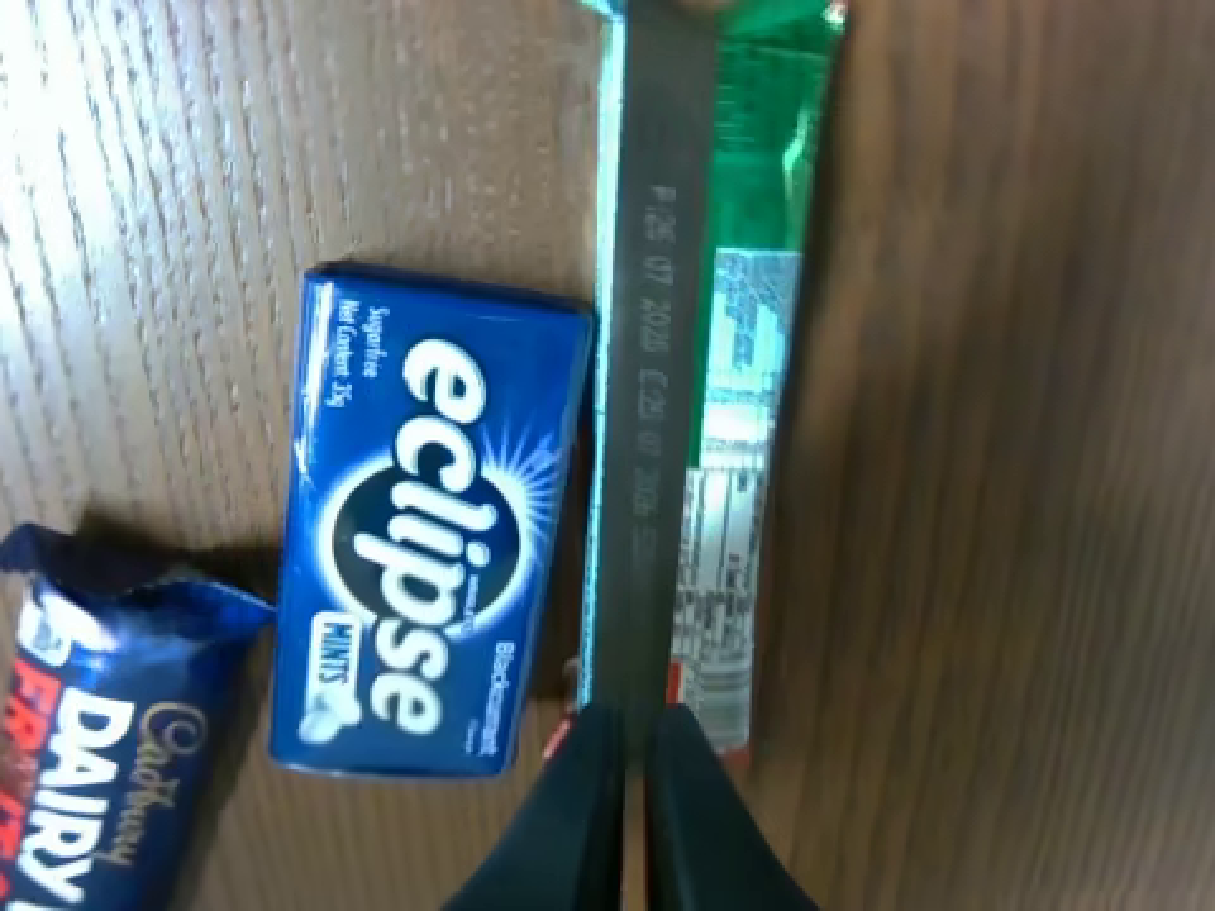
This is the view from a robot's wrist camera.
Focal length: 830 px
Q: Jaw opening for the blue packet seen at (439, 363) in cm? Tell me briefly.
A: The blue packet seen at (439, 363): about 4 cm.
